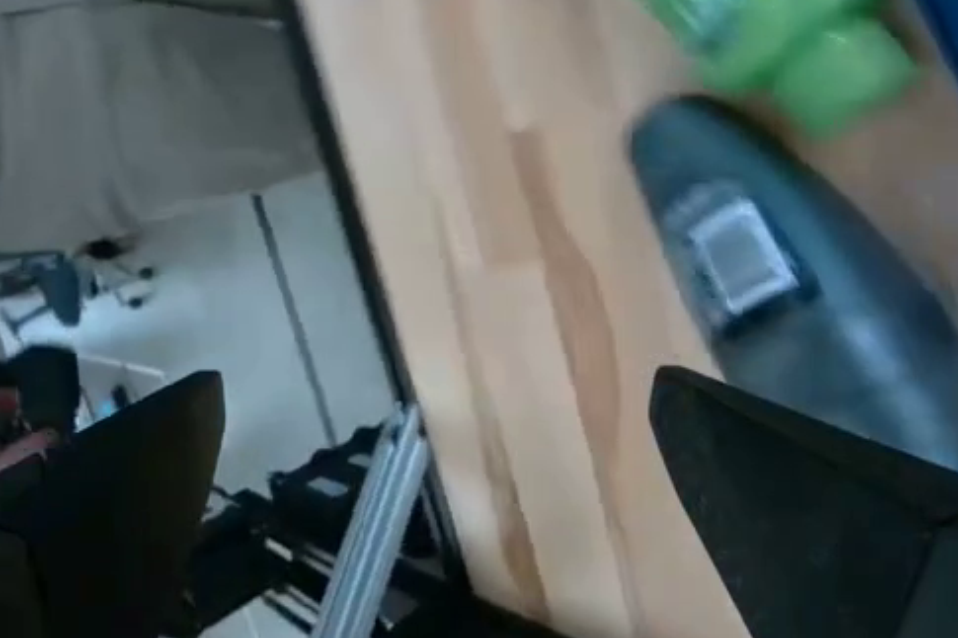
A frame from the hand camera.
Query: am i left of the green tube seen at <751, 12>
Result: Yep
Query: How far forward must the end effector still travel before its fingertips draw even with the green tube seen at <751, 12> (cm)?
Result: Roughly 5.0 cm ahead of the tips.
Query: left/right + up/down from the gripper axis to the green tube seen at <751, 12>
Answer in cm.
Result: Move the gripper 6.5 cm right and 6.4 cm up.
